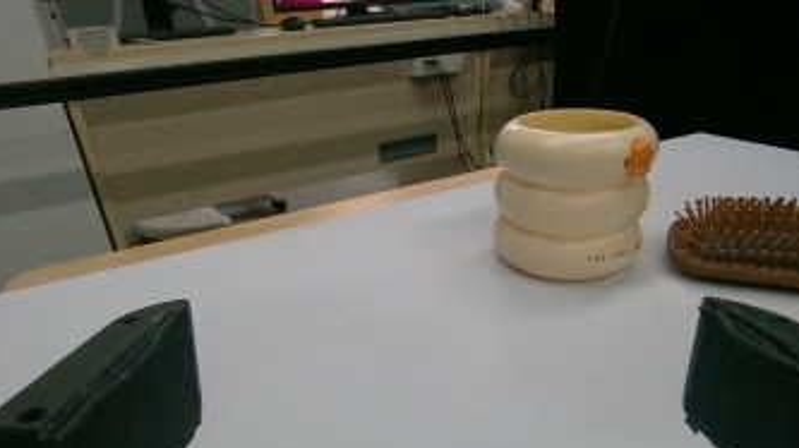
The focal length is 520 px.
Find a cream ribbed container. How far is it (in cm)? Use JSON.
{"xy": [577, 154], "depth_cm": 31.1}
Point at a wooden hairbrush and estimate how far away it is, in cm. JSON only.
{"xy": [781, 243], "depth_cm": 33.2}
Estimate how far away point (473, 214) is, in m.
0.482
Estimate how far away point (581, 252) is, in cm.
33.9
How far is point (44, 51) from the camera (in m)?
1.155
